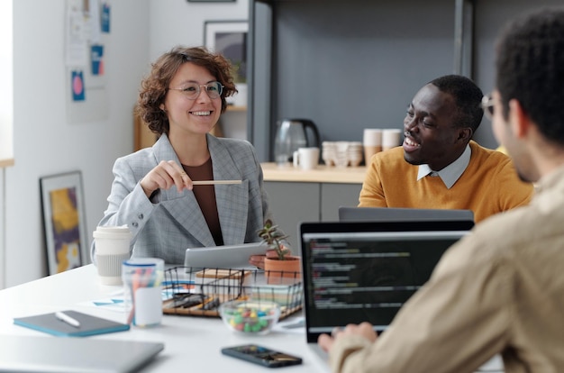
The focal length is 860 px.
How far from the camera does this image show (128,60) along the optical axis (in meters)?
5.35

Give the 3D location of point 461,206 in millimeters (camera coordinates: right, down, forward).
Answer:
(533, 60, 2564)

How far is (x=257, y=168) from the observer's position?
9.61 ft

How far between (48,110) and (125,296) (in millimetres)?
2914

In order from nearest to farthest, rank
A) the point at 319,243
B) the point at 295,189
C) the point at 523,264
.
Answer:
1. the point at 523,264
2. the point at 319,243
3. the point at 295,189

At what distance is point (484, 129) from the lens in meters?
4.39

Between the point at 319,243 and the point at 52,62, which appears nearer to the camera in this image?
the point at 319,243

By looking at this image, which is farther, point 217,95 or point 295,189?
point 295,189

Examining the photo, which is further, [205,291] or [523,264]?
[205,291]

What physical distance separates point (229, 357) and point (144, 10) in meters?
4.19

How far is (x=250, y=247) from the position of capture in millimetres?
2367

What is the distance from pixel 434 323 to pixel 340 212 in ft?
3.30

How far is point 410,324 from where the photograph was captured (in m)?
1.16

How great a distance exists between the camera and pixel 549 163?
118cm

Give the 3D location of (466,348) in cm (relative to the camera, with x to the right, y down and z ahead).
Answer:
(24, 21, 112)

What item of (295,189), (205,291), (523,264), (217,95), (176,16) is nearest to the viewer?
(523,264)

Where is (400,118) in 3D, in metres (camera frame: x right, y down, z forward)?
(0.63, -0.36, 4.57)

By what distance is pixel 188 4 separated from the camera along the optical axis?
5398mm

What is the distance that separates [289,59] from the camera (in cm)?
471

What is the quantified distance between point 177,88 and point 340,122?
1922mm

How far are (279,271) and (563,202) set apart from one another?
3.65ft

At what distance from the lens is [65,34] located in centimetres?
464

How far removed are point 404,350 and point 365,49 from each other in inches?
141
